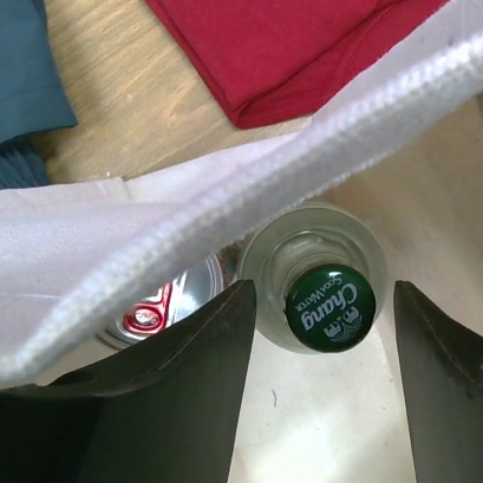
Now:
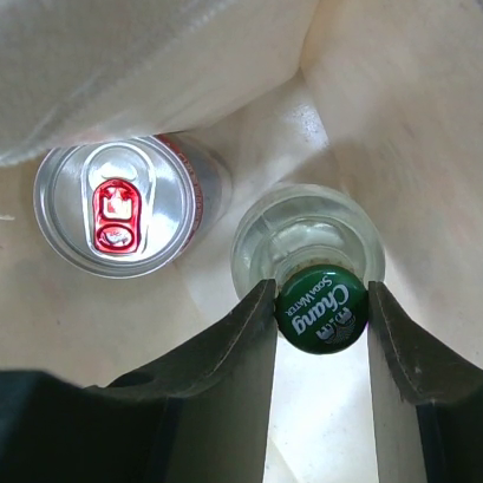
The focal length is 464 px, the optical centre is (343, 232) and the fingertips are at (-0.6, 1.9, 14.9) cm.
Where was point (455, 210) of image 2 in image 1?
[466, 311]
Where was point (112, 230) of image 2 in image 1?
[142, 312]
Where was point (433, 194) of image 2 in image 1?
[445, 290]
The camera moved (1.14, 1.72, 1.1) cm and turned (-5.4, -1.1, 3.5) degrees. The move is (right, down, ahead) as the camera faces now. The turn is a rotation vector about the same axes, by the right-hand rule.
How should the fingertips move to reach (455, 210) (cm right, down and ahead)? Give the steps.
Match in image 1: (466, 311)
Lens distortion: small
With the camera's turn undone = (466, 311) rotated by (5.4, 1.1, -3.5) degrees = (477, 259)
Shift in y = 259 - 210 = 49 px
Pixels from centre = 259 - 232 = 27 px
Depth = (focal length · move down - pixels from centre · move ahead) / shift = (464 · 1.72 - 27 · 1.1) / 49 = (798.08 - 29.7) / 49 = 768.38 / 49 = 15.7 cm
Right of the camera = (x - centre x) · depth / focal length = (455 - 343) · 15.7 / 464 = 3.8 cm
Down from the camera = (y - centre y) · depth / focal length = (210 - 232) · 15.7 / 464 = -0.7 cm
Offset = (right, down, depth) - fingertips = (3.8, -0.7, 15.7) - (-0.6, 1.9, 14.9) = (4.4, -2.6, 0.8) cm
Would closing now pinch that exact spot? no
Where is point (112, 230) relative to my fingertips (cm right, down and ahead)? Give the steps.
Match in image 1: (142, 312)
Lens distortion: small
With the camera's turn undone = (142, 312) rotated by (5.4, 1.1, -3.5) degrees = (159, 279)
Shift in y = 279 - 230 = 49 px
Pixels from centre = 279 - 232 = 47 px
Depth = (focal length · move down - pixels from centre · move ahead) / shift = (464 · 1.72 - 47 · 1.1) / 49 = (798.08 - 51.7) / 49 = 746.38 / 49 = 15.2 cm
Right of the camera = (x - centre x) · depth / focal length = (112 - 343) · 15.2 / 464 = -7.6 cm
Down from the camera = (y - centre y) · depth / focal length = (230 - 232) · 15.2 / 464 = -0.1 cm
Offset = (right, down, depth) - fingertips = (-7.6, -0.1, 15.2) - (-0.6, 1.9, 14.9) = (-7.0, -2.0, 0.3) cm
Would closing now pinch that exact spot? no
